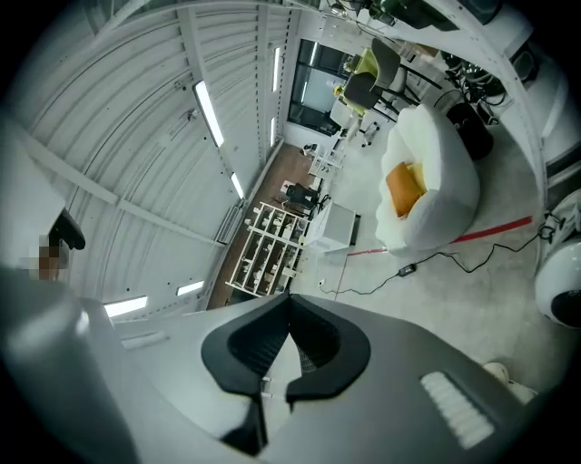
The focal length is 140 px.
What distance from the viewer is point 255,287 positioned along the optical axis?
4.275 m

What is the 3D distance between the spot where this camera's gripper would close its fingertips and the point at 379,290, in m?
1.159

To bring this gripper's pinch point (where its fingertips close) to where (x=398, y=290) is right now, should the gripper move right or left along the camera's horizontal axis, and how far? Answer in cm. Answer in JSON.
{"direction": "right", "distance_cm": 74.6}

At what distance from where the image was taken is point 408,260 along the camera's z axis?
0.751m

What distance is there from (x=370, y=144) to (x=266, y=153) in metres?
4.257

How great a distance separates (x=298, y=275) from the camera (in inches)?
154.80

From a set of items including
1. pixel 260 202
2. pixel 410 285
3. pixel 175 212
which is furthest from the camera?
pixel 260 202

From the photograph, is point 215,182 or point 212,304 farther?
point 212,304

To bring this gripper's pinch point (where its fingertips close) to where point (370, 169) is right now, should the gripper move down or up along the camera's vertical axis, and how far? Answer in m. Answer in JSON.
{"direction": "up", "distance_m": 0.928}

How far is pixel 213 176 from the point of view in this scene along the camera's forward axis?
2.910 metres

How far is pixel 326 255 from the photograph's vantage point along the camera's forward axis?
2.407m

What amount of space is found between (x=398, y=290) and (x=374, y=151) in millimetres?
2014

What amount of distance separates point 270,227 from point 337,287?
3.567 meters

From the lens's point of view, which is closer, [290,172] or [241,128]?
[241,128]

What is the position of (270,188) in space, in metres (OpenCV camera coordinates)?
(-0.782, -1.606, 5.389)

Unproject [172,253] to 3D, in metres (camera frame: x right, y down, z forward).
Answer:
(-2.504, 0.550, 2.374)

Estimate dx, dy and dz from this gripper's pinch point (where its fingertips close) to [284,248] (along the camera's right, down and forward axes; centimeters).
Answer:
(-18.9, 67.2, 452.9)

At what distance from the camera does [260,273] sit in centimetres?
439.7

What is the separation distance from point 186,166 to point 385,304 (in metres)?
3.249

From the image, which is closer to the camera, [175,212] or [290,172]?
[175,212]

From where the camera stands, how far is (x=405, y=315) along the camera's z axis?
59.9 centimetres

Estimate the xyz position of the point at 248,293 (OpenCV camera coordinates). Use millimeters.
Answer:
(-1417, 2218, 4256)

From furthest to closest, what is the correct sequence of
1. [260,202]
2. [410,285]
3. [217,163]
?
[260,202]
[217,163]
[410,285]

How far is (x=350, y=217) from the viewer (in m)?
1.649

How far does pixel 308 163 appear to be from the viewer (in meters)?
5.686

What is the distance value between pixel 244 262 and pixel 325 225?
371.1cm

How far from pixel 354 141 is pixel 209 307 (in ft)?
23.366
